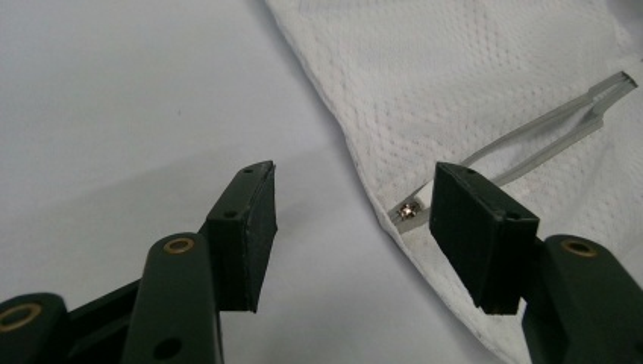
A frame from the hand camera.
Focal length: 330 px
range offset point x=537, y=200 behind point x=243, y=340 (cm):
6.1
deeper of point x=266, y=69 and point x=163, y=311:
point x=266, y=69
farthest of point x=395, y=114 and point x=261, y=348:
point x=395, y=114
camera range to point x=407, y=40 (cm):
19.0
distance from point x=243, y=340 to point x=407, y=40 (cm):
17.5
